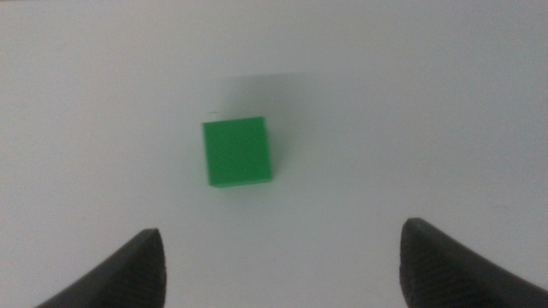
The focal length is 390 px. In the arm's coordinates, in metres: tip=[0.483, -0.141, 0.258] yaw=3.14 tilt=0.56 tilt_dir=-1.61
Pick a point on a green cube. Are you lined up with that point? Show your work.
Green cube: at (238, 151)
Spot straight below the gripper: (279, 234)
Offset right in the picture ≈ -0.029 m
Offset up in the picture ≈ 0.063 m
Picture right, in the arm's axes = (cos(yaw), sin(yaw)) = (cos(3.14), sin(3.14)) = (-1.000, 0.002)
Picture up, in the arm's axes = (-sin(yaw), cos(yaw)) = (-0.002, -1.000)
Move = offset right × picture right + offset up × picture up = -0.029 × (-1.000, 0.002) + 0.063 × (-0.002, -1.000) = (0.029, -0.063) m
Goal = tip + move = (0.483, -0.141) + (0.029, -0.063) = (0.512, -0.204) m
Length of the move = √(0.029² + (-0.063)²) = 0.069 m
Lined up (within 0.02 m)? 0.069 ≥ 0.02, so no
